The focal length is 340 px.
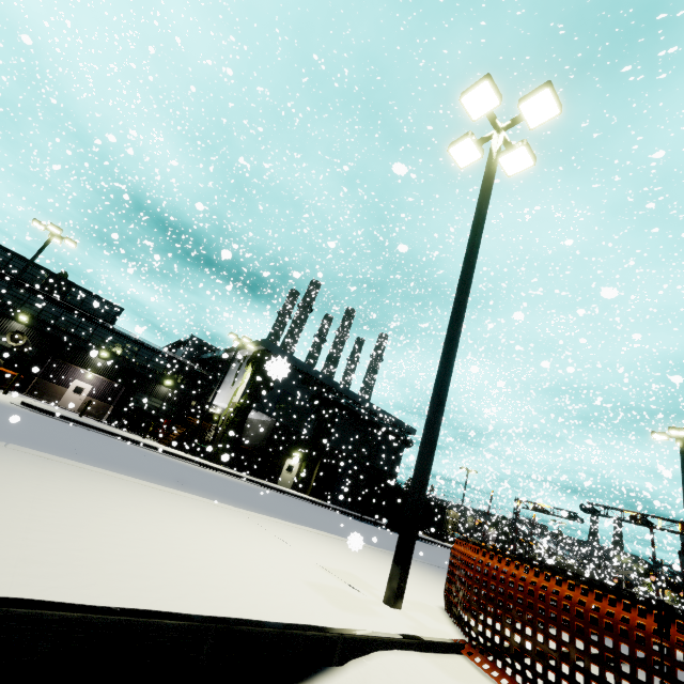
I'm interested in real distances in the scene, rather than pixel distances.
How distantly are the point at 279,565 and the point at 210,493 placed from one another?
7.92m

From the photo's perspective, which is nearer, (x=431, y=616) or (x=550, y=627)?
(x=431, y=616)

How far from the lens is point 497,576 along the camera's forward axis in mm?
3990

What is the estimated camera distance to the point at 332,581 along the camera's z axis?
14.8ft

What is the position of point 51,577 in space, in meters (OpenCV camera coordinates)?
(-1.81, 1.47, 2.13)

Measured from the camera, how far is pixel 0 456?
4641 millimetres

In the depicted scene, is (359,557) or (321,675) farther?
(359,557)

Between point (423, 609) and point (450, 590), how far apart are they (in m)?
0.54

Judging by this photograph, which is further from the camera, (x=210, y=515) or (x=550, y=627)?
(x=550, y=627)

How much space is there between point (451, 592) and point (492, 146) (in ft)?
29.0

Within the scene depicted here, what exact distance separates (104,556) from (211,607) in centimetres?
98

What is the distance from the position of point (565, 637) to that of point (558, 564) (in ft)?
268

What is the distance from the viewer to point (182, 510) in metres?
5.52

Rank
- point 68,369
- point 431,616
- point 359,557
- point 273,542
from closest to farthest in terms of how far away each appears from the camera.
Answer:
point 431,616 < point 273,542 < point 359,557 < point 68,369

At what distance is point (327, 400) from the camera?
33125 millimetres

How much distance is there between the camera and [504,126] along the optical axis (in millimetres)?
7984

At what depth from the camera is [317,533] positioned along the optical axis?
8.69m

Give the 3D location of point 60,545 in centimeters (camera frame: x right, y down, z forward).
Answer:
(-215, 155, 261)

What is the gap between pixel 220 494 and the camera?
38.9ft

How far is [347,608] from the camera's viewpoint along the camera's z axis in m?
3.67

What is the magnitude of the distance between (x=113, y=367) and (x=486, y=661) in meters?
35.3

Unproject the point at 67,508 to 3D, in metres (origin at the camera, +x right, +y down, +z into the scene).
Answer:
(-2.84, 1.72, 3.54)

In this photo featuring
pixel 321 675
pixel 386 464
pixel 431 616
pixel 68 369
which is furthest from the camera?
pixel 386 464
